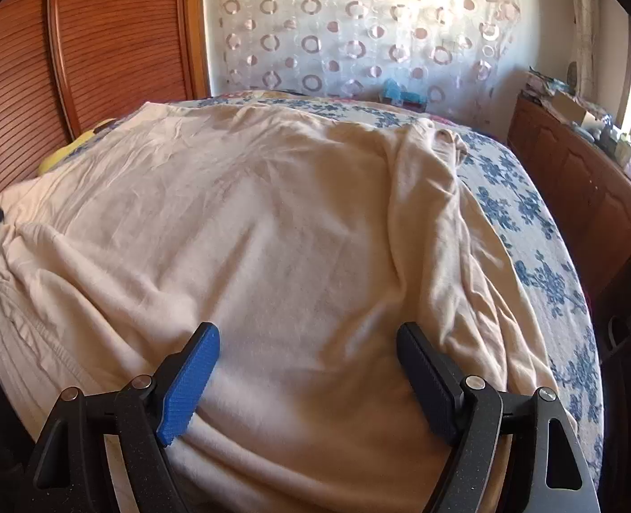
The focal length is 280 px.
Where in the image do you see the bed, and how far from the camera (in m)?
(535, 234), 0.178 m

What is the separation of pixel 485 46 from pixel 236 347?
7.140 ft

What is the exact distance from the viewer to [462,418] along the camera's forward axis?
0.196 ft

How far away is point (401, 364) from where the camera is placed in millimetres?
101

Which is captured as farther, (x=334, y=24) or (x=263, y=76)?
(x=263, y=76)

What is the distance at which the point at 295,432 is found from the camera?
8.5 cm

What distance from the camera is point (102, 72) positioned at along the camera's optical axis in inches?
23.70

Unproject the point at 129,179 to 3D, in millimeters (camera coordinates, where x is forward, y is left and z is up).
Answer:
(212, 177, 73)

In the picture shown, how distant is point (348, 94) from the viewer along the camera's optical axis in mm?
1808

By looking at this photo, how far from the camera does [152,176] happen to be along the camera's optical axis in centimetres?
21.8

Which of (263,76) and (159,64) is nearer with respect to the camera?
(159,64)

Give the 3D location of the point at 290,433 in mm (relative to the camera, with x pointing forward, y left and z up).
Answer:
(85, 8, -64)

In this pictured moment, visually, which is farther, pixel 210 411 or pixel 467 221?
pixel 467 221

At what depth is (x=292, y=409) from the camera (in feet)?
0.30

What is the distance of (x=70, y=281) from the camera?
120 mm

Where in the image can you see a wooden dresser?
[584,180]

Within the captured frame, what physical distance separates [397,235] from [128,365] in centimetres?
14.7

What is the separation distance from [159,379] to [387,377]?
83 millimetres

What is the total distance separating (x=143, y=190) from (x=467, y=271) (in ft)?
0.81
